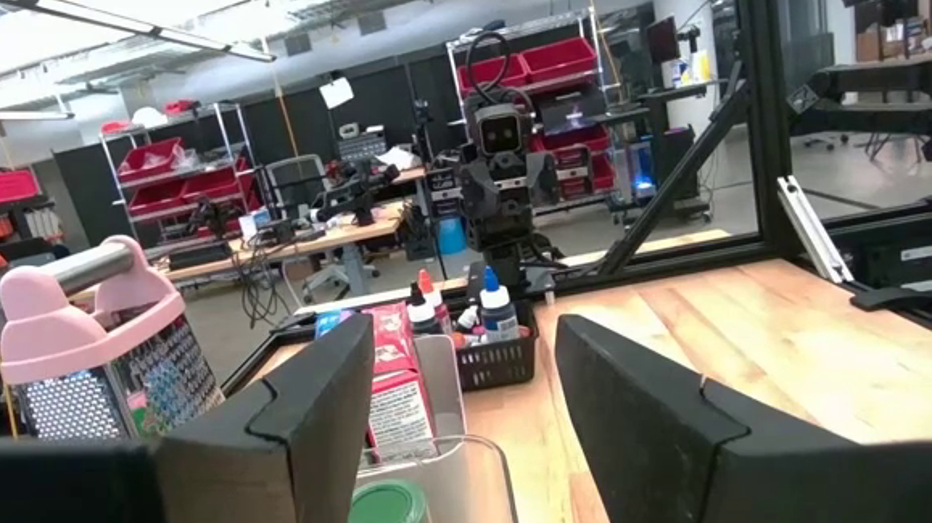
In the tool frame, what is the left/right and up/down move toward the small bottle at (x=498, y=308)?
6.5 centimetres right, 17.6 centimetres down
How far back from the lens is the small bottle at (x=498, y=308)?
approximately 52.2 centimetres
